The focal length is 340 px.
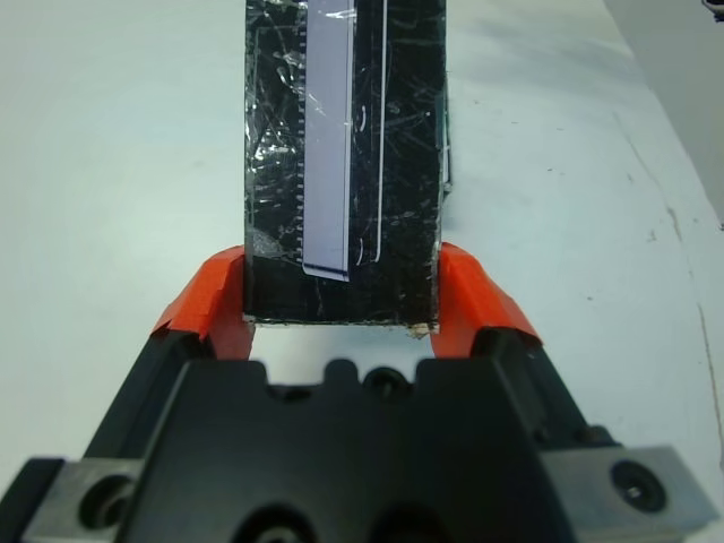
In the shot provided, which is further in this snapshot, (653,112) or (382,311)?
(653,112)

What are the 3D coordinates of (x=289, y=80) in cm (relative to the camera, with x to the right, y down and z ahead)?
(-1.6, -6.3, 10.5)

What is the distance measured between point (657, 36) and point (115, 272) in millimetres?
505

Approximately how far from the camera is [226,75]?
22.0 centimetres

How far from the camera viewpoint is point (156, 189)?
17.4 cm

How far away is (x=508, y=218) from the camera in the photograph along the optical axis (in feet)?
0.672

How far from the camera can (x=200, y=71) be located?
219 mm

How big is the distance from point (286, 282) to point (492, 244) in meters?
0.138

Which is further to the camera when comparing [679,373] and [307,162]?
[679,373]

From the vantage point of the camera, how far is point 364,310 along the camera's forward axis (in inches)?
4.12

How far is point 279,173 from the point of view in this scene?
105 mm

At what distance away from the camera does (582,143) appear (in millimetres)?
249

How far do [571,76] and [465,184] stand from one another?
0.188 m

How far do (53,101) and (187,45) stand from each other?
9.2 centimetres

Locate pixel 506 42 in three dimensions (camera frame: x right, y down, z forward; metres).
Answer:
(0.149, -0.221, 0.306)

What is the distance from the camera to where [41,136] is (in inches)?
6.93

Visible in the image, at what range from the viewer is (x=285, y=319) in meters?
0.105

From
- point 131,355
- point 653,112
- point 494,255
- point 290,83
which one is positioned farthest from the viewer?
point 653,112

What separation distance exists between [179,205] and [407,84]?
0.124m

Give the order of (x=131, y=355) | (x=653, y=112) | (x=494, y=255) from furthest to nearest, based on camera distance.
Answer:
(x=653, y=112) > (x=494, y=255) > (x=131, y=355)

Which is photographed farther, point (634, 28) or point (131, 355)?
point (634, 28)

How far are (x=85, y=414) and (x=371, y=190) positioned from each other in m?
0.130

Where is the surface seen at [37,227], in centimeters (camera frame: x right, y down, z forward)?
(-14.0, -2.7, 15.4)
